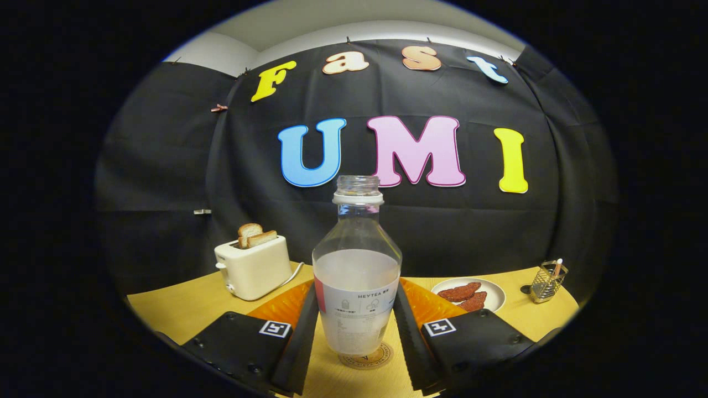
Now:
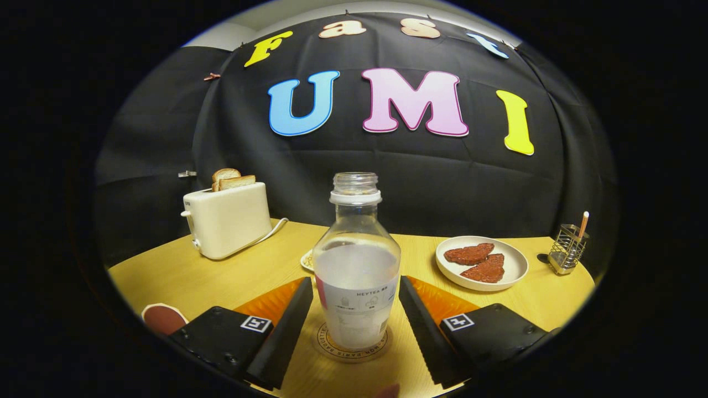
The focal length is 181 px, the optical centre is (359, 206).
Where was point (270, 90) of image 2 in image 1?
[279, 135]
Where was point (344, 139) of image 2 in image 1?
hidden
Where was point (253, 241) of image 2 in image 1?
[278, 285]
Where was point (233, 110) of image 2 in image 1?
[244, 151]
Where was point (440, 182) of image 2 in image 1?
[438, 229]
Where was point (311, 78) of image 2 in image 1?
[319, 126]
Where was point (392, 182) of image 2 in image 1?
[396, 231]
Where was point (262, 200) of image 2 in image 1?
[283, 251]
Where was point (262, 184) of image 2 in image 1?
[283, 238]
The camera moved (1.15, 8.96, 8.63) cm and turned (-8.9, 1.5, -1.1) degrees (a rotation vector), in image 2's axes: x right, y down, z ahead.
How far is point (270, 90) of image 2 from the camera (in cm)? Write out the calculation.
Match in image 1: (279, 135)
Lens distortion: too large to triangulate
Estimated depth ≈ 55.4 cm
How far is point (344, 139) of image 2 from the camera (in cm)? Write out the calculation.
Match in image 1: hidden, so can't triangulate
Estimated depth ≈ 54.9 cm
